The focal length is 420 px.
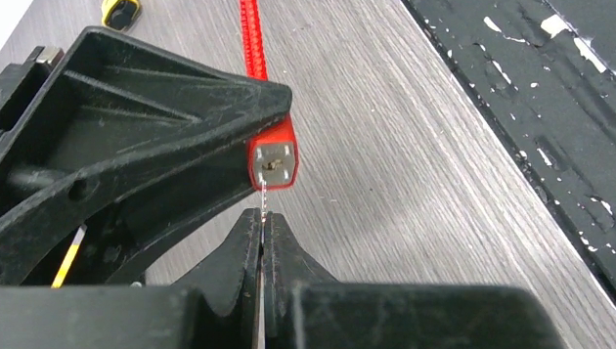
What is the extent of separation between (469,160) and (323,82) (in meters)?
0.13

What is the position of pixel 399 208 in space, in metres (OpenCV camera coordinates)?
(0.062, 0.023, 0.298)

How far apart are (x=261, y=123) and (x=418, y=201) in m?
0.17

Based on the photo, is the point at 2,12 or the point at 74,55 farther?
the point at 2,12

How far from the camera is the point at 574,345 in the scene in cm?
23.9

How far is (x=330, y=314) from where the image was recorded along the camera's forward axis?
0.03 metres

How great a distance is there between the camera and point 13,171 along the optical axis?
11.7 centimetres

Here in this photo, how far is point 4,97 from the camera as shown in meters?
0.13

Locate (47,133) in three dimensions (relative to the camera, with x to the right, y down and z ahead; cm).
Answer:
(-8.6, -1.3, 13.1)

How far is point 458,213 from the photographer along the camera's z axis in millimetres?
278

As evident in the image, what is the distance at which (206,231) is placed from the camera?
0.39 metres

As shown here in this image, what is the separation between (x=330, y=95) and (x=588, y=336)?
0.22 metres

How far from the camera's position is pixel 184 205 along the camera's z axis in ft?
0.57

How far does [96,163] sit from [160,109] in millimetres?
28

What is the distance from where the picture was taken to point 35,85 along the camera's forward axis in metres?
0.15

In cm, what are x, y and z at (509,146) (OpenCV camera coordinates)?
(12.1, -1.7, 26.6)

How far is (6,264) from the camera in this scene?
107 mm

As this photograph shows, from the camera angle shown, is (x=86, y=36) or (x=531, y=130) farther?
(x=531, y=130)

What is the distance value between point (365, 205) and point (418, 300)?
0.913 ft

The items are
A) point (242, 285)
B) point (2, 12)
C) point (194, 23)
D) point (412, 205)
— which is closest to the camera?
point (242, 285)

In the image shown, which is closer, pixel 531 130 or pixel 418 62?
pixel 531 130

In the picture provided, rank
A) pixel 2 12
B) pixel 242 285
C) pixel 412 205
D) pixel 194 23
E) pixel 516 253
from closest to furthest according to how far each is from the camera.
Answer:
pixel 242 285
pixel 516 253
pixel 412 205
pixel 194 23
pixel 2 12
